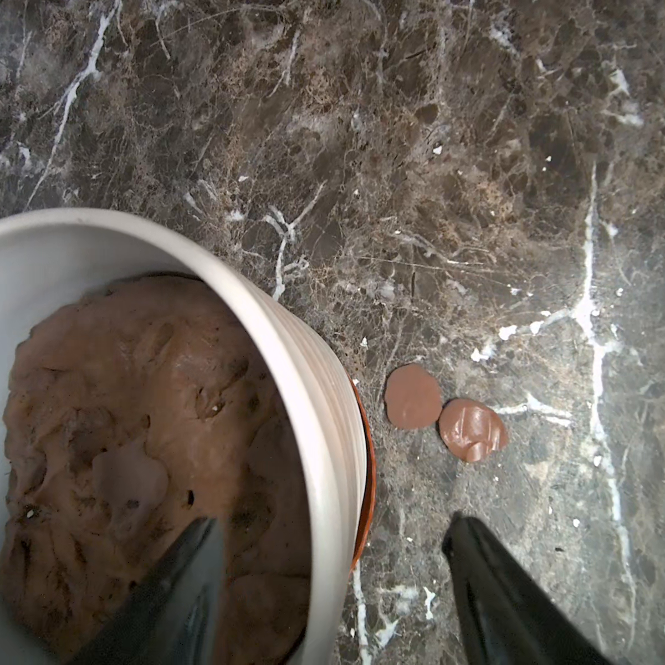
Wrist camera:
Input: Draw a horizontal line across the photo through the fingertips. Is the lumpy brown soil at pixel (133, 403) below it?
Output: no
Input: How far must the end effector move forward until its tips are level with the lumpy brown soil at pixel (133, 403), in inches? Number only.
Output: 3.2
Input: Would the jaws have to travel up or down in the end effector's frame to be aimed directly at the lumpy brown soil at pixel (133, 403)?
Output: down
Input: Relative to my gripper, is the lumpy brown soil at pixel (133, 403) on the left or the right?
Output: left
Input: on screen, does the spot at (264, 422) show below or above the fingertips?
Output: above
